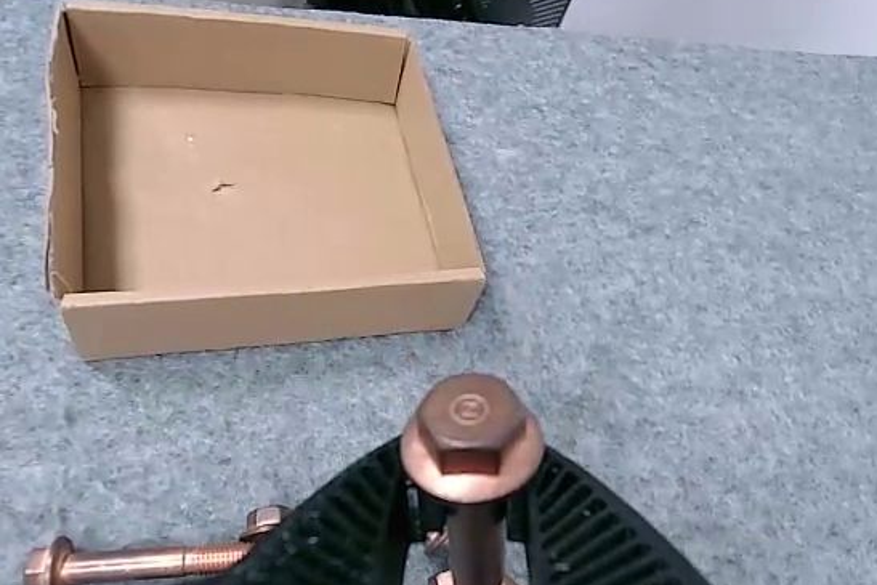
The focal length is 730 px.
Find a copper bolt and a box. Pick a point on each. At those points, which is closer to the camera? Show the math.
Copper bolt: at (468, 499), depth ≈ 11.3 cm
Box: at (242, 177), depth ≈ 36.0 cm
Compare the depths: 11.3 < 36.0
Closer: copper bolt
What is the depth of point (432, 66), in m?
0.454
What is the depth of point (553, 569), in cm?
9.7
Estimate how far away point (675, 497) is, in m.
0.317
